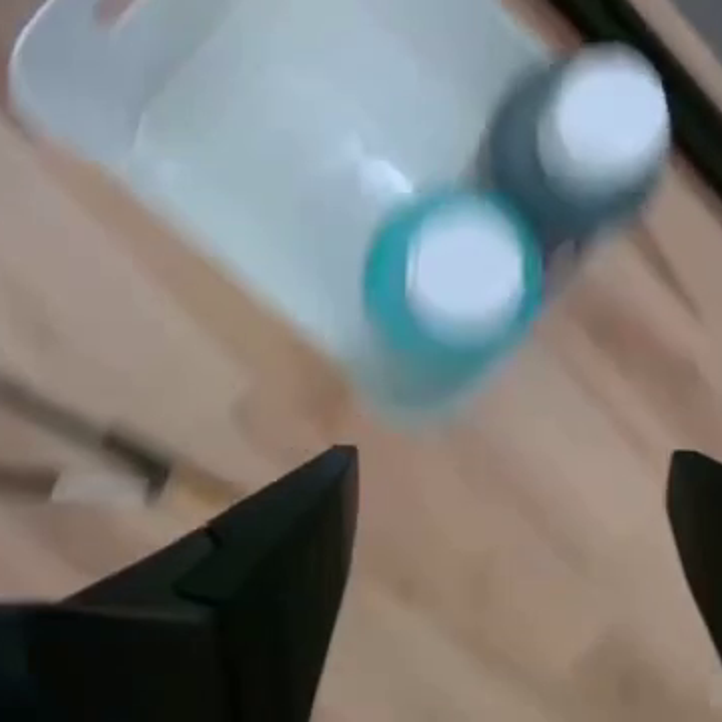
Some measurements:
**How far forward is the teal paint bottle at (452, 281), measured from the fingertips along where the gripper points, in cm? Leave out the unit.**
5.3

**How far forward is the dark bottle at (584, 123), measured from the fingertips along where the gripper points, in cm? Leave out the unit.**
6.6

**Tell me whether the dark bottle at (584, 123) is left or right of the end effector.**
right

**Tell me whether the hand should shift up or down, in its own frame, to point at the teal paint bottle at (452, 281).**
up

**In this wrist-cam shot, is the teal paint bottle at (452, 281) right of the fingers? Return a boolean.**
false

